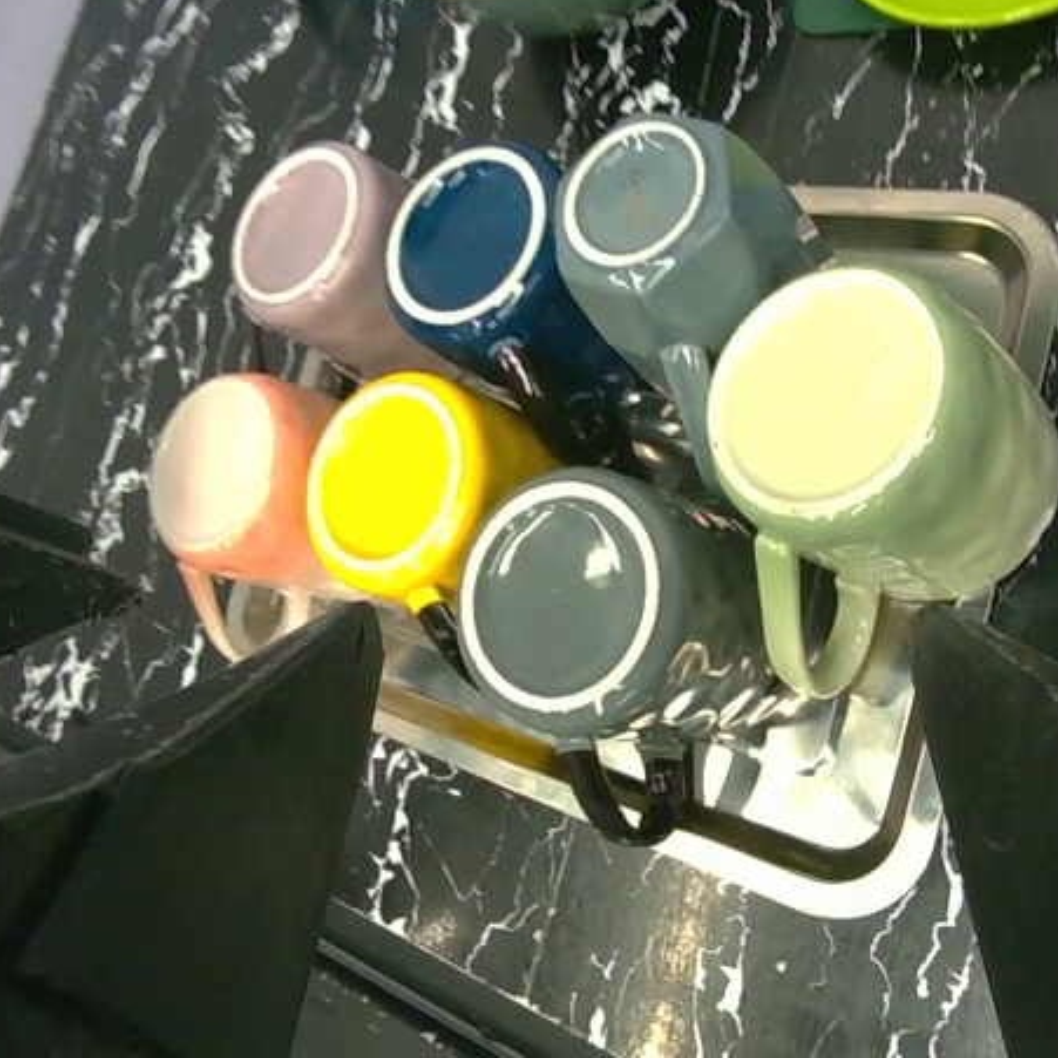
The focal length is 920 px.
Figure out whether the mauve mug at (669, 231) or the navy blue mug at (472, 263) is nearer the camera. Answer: mauve mug
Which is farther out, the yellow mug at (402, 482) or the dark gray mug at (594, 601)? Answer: yellow mug
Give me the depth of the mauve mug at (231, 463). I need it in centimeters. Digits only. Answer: 35.7
